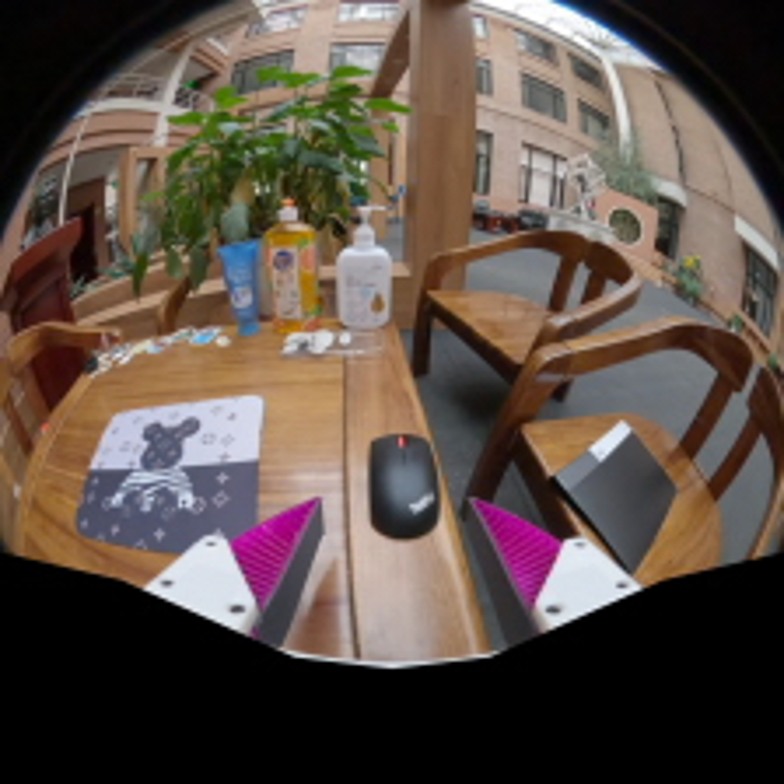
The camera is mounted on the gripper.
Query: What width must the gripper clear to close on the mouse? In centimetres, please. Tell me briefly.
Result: roughly 5.2 cm
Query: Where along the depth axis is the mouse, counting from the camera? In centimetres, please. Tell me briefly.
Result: Around 23.4 cm.
